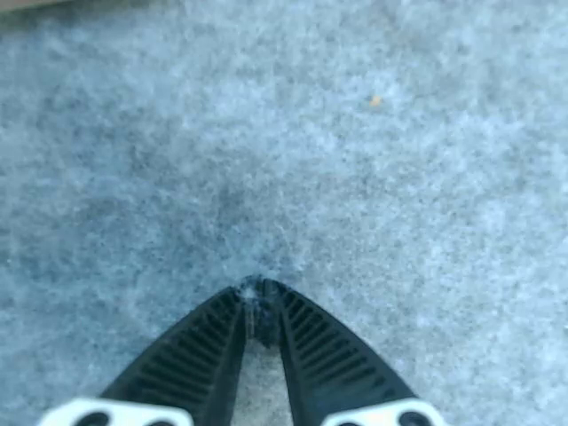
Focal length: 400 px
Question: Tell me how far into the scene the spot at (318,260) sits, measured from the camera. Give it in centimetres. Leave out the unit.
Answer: 11.7

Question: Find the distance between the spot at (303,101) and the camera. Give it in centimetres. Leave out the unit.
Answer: 11.2

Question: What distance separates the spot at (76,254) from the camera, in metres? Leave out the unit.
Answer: 0.118

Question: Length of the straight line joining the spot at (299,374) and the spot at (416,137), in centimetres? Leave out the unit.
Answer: 7.1

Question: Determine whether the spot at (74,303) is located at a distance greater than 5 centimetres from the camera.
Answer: yes

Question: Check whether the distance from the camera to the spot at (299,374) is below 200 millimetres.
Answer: yes

